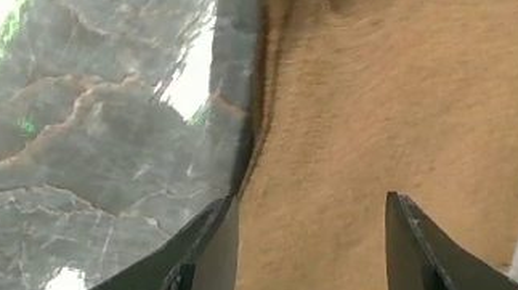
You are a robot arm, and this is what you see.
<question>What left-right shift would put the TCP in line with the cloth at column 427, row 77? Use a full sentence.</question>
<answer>The arm's lateral step to align the jaws with the cloth at column 427, row 77 is 5.3 centimetres right.</answer>
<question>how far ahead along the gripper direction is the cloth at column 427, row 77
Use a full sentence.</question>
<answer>The fingertips would draw level with the cloth at column 427, row 77 after a forward move of 12.2 centimetres.</answer>
